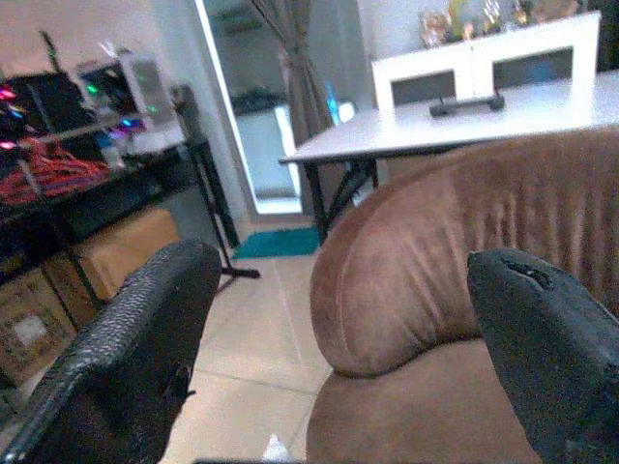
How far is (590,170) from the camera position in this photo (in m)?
0.677

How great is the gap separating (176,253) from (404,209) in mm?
713

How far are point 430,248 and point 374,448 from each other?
0.362m

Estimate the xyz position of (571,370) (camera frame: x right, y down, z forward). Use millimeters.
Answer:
(42, 23, 65)

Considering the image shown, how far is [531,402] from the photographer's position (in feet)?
0.257

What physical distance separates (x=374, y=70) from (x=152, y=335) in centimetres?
164.3

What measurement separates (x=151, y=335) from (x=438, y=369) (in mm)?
755

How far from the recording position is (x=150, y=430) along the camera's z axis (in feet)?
0.226

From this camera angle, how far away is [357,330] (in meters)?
0.721

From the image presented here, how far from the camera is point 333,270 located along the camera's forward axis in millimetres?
736

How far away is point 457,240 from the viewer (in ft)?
2.498

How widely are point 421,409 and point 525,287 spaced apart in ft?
2.149

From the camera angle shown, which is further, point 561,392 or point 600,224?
point 600,224

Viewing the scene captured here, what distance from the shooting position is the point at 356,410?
687 millimetres

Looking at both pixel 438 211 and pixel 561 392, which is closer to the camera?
pixel 561 392

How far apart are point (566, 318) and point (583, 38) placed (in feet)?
5.025

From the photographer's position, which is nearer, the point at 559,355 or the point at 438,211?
the point at 559,355

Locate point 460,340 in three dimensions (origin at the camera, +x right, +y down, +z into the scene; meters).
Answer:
(0.297, 0.223, 0.804)

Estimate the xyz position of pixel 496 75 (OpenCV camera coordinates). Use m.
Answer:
(0.631, -0.541, 1.370)

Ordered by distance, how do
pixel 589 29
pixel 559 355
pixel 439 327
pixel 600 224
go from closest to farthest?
pixel 559 355 → pixel 600 224 → pixel 439 327 → pixel 589 29

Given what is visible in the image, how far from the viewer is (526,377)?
79 mm

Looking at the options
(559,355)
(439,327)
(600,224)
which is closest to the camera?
(559,355)

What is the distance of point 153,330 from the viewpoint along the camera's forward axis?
66mm
